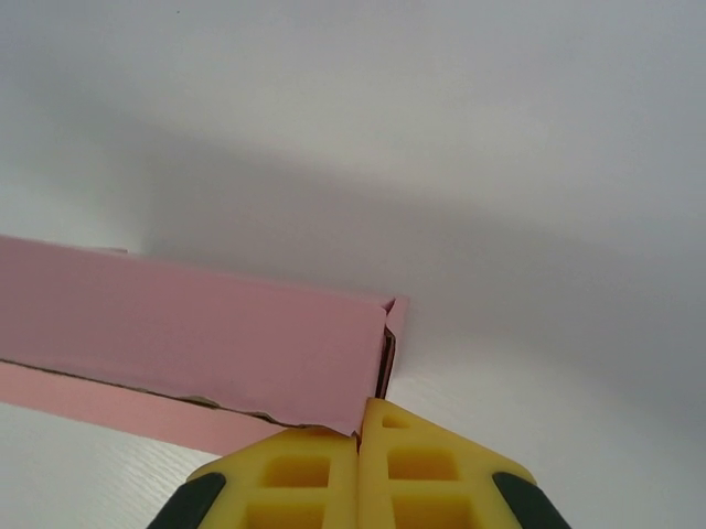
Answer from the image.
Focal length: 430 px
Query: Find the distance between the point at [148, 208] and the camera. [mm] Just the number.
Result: 249
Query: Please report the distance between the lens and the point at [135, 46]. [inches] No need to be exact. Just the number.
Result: 11
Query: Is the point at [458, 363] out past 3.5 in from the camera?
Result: yes
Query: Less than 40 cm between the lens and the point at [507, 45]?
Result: yes
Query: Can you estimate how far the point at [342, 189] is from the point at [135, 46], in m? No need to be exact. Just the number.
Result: 0.18
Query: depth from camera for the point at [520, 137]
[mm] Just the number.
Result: 224
